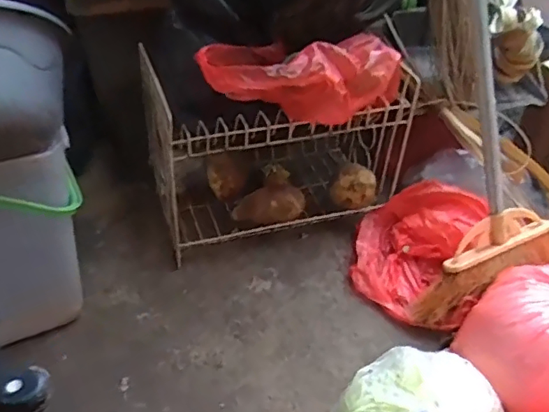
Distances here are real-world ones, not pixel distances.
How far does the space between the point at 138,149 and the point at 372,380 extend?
649 mm

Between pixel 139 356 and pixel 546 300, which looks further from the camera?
pixel 139 356

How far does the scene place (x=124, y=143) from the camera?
43.97 inches

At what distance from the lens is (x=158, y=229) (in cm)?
101.4

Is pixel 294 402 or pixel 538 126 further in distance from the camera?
pixel 538 126

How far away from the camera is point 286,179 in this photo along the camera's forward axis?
1.137m

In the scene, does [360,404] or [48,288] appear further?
[48,288]

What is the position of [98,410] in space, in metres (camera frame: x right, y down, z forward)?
(-0.249, 0.289, 0.778)

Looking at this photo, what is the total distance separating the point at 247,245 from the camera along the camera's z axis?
101.8cm

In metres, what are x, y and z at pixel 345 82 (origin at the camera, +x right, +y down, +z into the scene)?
(0.102, -0.178, 0.793)

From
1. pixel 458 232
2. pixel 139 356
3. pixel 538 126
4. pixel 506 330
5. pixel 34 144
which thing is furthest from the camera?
pixel 538 126

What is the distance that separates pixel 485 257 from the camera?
86.4 centimetres

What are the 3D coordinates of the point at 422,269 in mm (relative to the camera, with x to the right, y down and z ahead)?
(260, 111, 965)

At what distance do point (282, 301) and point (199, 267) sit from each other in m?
0.158

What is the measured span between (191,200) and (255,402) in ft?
1.308

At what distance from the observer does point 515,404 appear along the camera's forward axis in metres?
0.758

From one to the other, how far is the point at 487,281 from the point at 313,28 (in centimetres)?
47.9

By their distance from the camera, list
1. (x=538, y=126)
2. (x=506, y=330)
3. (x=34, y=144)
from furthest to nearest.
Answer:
(x=538, y=126), (x=506, y=330), (x=34, y=144)

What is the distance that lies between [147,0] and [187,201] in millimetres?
387

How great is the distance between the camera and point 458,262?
0.866 m

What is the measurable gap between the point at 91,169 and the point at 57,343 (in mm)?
427

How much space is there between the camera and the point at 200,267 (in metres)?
0.966

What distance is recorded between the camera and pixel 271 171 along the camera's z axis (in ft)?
3.726
